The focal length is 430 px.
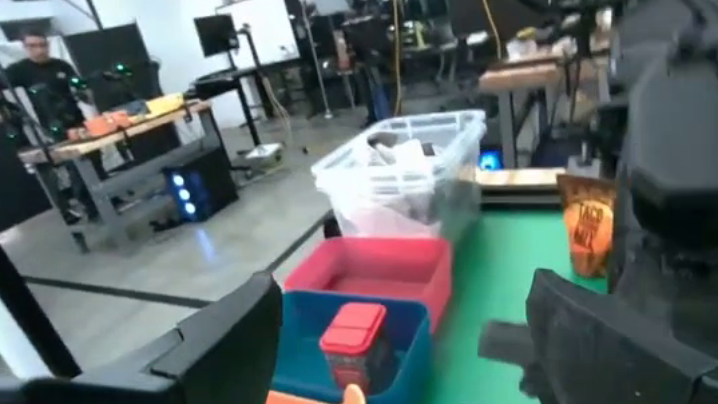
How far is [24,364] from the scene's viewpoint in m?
1.487

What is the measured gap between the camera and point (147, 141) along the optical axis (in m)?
3.540

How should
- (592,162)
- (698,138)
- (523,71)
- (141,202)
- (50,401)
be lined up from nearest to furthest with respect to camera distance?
(50,401) → (698,138) → (592,162) → (523,71) → (141,202)

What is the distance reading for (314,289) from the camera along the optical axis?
0.546 metres

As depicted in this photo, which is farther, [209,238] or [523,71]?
[209,238]

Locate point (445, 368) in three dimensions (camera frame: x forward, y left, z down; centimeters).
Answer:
(43.5, -8.9, 17.0)

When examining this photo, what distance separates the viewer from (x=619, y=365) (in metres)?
0.070

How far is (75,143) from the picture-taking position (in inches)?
115.85

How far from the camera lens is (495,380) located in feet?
1.339

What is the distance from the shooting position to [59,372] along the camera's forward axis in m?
1.533

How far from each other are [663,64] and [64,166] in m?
3.878

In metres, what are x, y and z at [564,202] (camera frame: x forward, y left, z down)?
(0.521, -0.250, 0.001)

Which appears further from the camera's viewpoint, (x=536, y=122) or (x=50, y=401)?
(x=536, y=122)

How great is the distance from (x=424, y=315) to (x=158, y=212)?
138.80 inches

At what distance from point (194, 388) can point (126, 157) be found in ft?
12.580

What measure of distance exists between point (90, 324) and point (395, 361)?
2490 millimetres

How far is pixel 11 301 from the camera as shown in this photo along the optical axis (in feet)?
4.672

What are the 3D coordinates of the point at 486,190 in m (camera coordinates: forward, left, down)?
(0.773, -0.227, -0.020)

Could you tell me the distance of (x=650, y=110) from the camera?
166 mm

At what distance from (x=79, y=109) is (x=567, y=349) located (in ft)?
12.838

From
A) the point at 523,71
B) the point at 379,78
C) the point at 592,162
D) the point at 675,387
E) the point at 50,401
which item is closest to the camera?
the point at 50,401

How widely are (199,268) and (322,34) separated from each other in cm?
288.5

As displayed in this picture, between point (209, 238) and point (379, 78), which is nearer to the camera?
point (209, 238)
